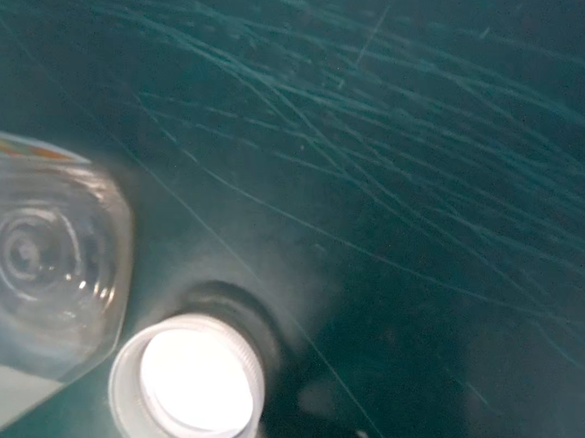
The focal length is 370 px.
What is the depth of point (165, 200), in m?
0.100
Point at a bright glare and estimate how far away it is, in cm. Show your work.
Position in the image: (192, 375)
Opposite edges: (141, 364), (252, 395)
Apparent size = √((252 − 141)² + (395 − 364)²) = 115 px
True size ≈ 3.4 cm
Depth = focal length × true size / apparent size = 370 × 3.4 / 115 = 10.9 cm
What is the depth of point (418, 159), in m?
0.090
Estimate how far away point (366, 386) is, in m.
0.100
